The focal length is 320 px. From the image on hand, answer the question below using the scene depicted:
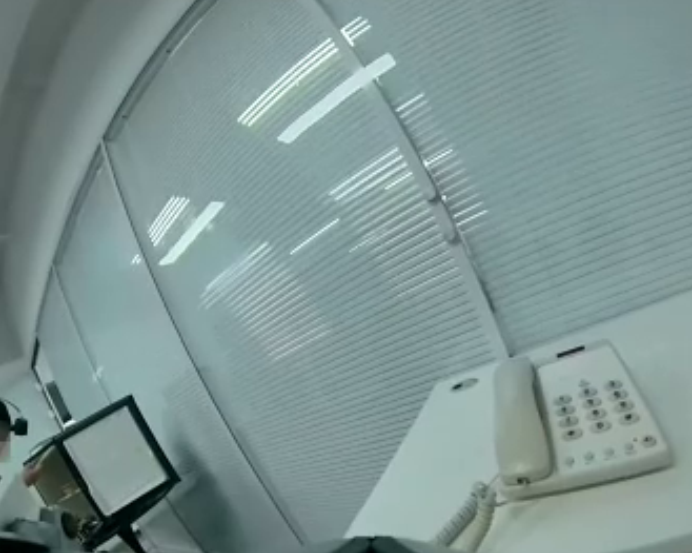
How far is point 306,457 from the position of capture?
1.012m

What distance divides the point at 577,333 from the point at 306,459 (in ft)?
3.164

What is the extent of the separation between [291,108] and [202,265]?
597 mm

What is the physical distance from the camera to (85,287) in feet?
5.223

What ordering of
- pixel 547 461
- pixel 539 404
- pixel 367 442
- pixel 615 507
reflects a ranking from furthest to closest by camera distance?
1. pixel 367 442
2. pixel 539 404
3. pixel 547 461
4. pixel 615 507

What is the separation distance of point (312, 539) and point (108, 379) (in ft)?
4.951

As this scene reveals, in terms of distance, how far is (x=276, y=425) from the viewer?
1.056m

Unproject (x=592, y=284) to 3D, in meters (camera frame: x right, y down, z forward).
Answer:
(0.557, -0.012, 0.622)

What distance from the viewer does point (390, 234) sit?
828 mm

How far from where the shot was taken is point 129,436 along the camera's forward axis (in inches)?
44.34

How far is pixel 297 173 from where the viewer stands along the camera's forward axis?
0.929 meters

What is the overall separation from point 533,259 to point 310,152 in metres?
0.642

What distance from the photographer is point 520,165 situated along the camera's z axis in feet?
2.240

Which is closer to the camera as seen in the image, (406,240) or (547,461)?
(547,461)

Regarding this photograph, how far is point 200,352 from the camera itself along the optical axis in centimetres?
118.4

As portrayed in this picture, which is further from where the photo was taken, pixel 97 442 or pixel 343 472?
pixel 97 442

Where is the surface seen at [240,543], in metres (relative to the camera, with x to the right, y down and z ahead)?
(-0.619, 1.403, 1.287)

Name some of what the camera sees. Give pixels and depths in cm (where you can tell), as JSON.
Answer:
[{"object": "window blinds", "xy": [577, 150]}, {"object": "monitor", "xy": [114, 453], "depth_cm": 108.0}]
